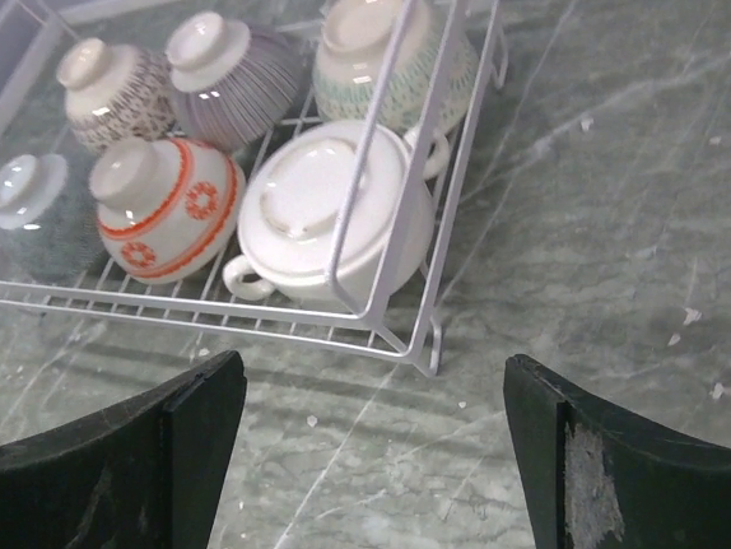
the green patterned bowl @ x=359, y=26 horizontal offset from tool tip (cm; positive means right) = -1.7
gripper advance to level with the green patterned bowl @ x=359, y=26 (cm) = 23.2
